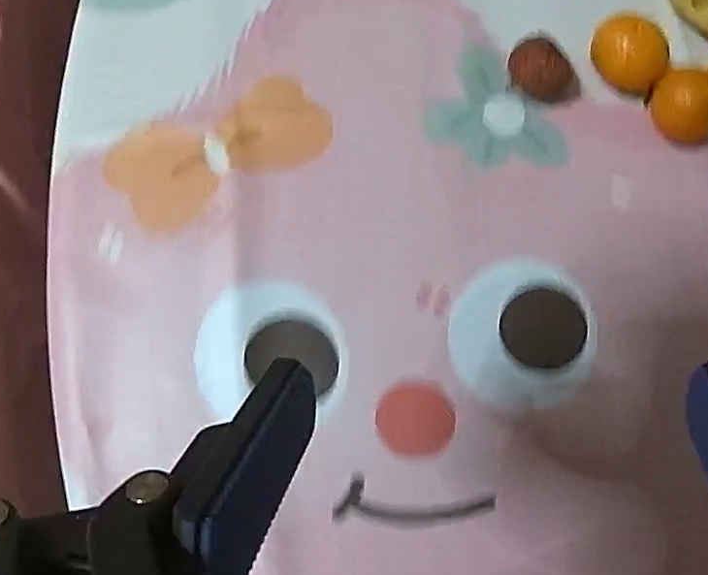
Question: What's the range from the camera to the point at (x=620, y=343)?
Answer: Approx. 10.1 inches.

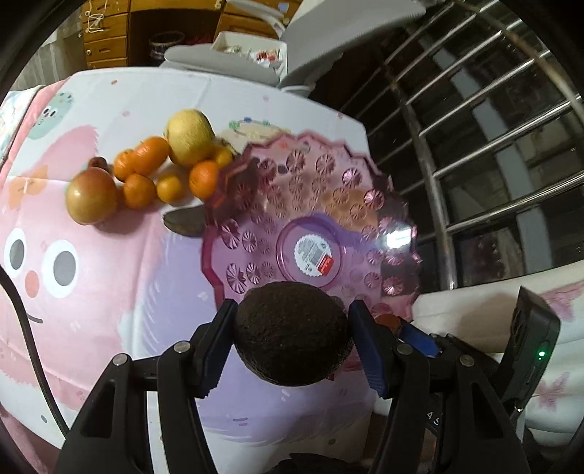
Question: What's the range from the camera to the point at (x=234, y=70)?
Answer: Approx. 12.1 inches.

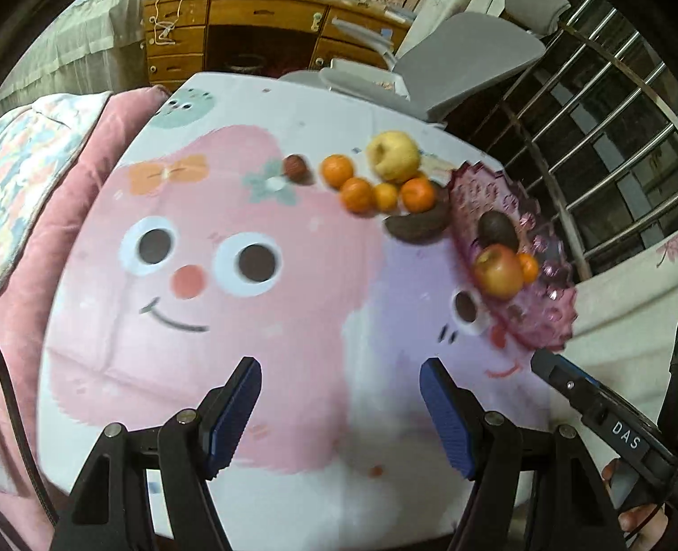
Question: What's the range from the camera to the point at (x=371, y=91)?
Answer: Approx. 17.0 inches.

